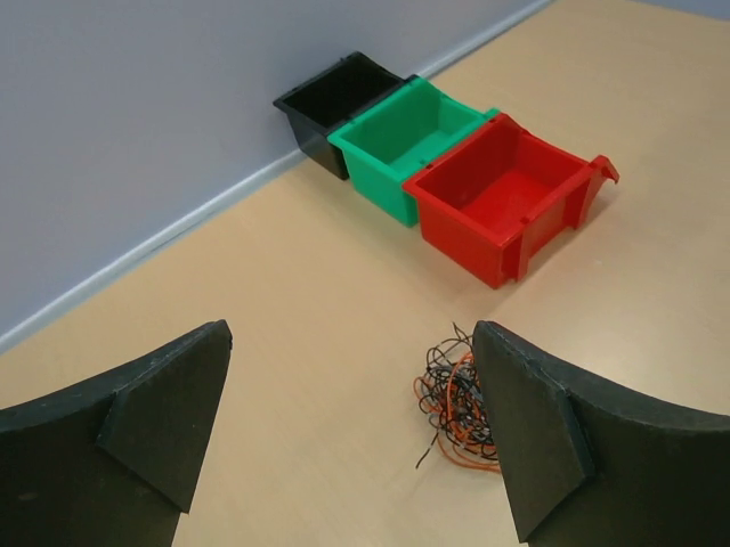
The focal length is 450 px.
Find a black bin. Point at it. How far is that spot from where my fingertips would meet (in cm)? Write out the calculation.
Where the fingertips would meet: pixel (350, 328), depth ≈ 14.9 cm
Black bin: pixel (354, 84), depth ≈ 60.9 cm
Forward = object depth - fingertip depth = 60.9 - 14.9 = 46.0 cm
Right of the fingertips ≈ -1.4 cm
Down from the fingertips ≈ -28.3 cm
Straight-line distance = √(forward² + right² + down²) = √(46.0² + (-1.4)² + (-28.3)²) = 54.0 cm
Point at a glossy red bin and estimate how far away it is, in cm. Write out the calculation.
Pixel: (500, 194)
Opposite edges: (441, 250), (555, 147)
Span in the image = √((555 - 441)² + (250 - 147)²) = 154 px
Actual span ≈ 16.2 cm
Distance from the camera = focal length · actual span / span in the image = 450 · 16.2 / 154 = 47.3 cm
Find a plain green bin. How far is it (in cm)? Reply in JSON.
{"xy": [396, 137], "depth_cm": 54.1}
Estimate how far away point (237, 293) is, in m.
0.479
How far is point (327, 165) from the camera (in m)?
0.563
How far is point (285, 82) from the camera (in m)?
0.558
